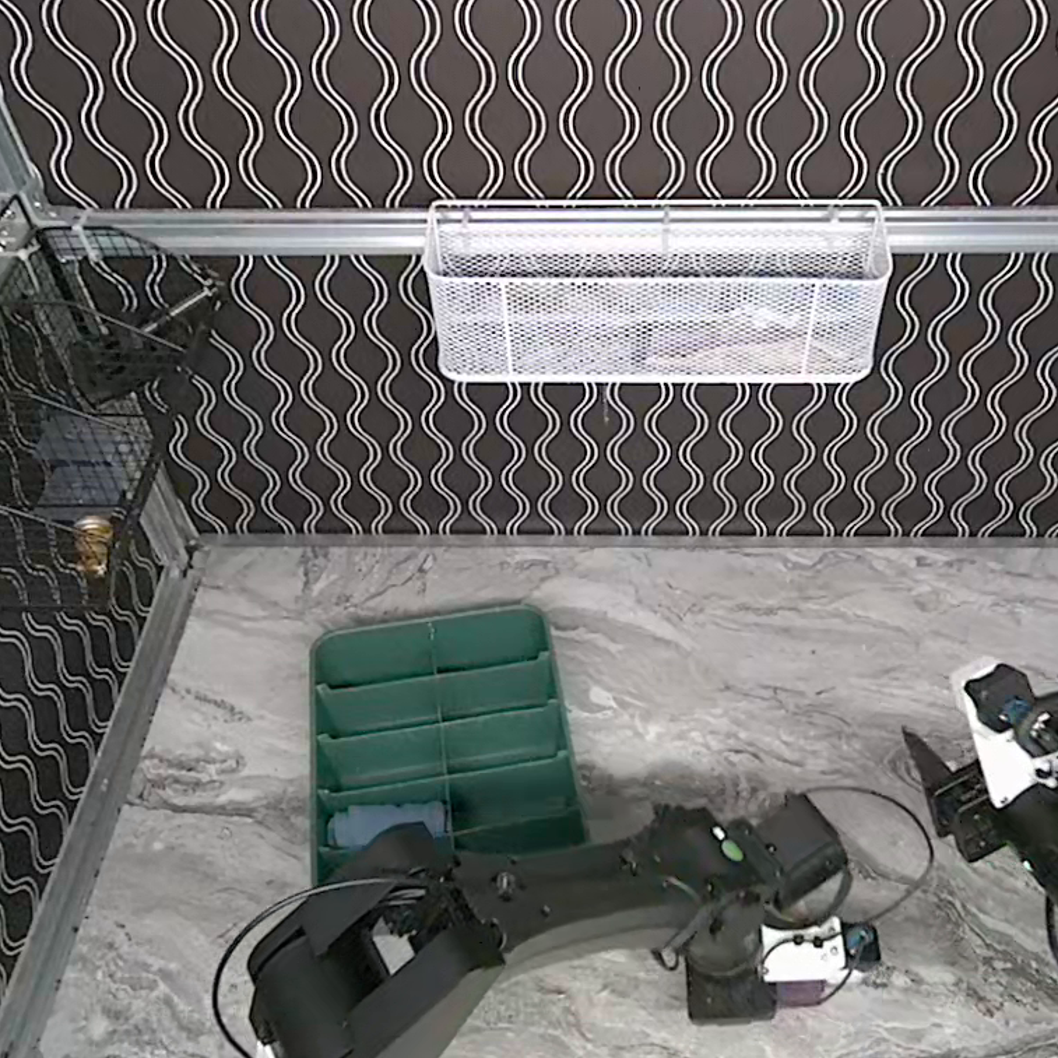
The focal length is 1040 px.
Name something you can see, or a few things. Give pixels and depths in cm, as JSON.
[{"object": "white wire basket", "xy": [510, 305], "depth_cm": 87.4}, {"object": "black wire basket", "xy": [32, 453], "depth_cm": 93.9}]
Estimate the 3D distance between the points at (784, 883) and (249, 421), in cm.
79.6
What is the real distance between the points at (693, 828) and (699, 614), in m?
0.53
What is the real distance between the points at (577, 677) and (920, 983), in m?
0.45
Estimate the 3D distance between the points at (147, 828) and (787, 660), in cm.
66.6
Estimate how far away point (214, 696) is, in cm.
109.0
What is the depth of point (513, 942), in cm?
51.9
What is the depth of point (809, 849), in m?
0.72
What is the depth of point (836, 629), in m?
1.16
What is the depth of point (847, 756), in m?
1.05
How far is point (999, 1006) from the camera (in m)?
0.89
